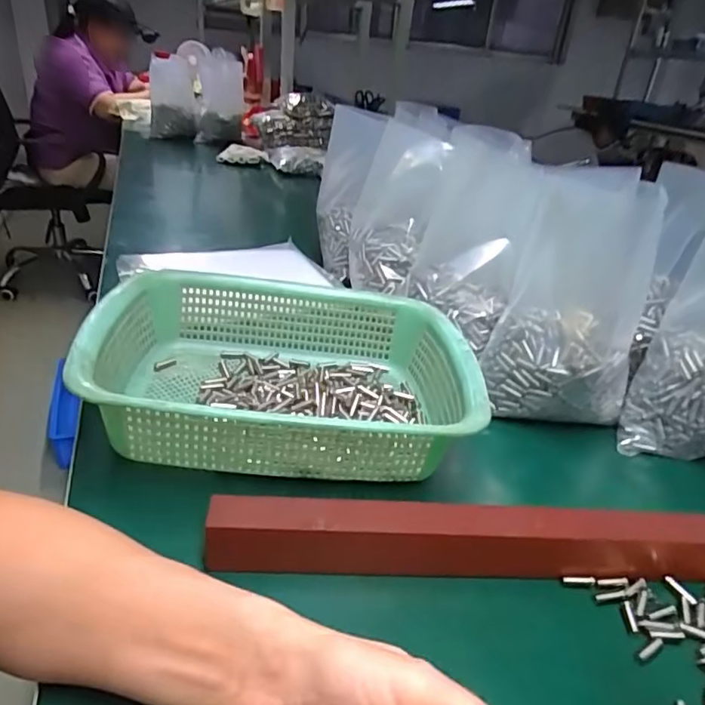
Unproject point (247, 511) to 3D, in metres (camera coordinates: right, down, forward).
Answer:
(-0.062, 0.094, 0.326)

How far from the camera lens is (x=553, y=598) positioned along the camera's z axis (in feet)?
1.136

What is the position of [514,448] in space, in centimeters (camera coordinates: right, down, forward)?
(15.0, 8.9, 51.0)

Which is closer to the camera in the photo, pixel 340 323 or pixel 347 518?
pixel 347 518

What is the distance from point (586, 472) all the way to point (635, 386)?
0.095 metres

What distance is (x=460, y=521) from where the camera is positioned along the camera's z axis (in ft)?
1.122

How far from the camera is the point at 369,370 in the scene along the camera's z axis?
548 mm

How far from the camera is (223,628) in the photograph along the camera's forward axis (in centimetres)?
23.1

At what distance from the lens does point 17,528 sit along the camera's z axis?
0.929 ft

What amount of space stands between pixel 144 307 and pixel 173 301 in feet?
0.102

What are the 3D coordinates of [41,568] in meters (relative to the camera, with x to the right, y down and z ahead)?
(-0.149, 0.103, 0.264)

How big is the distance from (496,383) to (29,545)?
1.255 feet

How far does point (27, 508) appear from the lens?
11.50 inches

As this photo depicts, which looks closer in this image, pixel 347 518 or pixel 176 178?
pixel 347 518

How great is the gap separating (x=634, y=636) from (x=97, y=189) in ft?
7.280

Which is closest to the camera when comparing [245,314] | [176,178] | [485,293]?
[485,293]

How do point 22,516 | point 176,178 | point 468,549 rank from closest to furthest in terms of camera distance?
point 22,516
point 468,549
point 176,178

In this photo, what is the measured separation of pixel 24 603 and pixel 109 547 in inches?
1.60

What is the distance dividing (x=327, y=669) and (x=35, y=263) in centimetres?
251.9

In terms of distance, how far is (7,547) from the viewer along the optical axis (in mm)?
275

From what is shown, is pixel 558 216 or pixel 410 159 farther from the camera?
pixel 410 159

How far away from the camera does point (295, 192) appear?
137.1 cm

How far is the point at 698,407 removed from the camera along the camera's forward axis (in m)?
0.468
